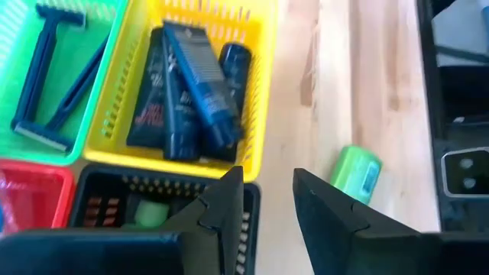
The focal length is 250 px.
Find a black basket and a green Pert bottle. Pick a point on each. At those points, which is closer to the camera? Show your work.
Black basket: pixel (108, 182), depth: about 17.2 cm
Green Pert bottle: pixel (359, 165), depth: about 22.6 cm
Comparison: 17.2 < 22.6
Closer to the camera: black basket
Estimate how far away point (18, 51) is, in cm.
21.5
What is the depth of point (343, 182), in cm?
22.0
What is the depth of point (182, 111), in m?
0.196
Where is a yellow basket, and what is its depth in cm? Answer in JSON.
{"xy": [240, 21], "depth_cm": 22.4}
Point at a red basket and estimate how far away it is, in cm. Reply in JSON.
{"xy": [38, 186], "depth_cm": 16.0}
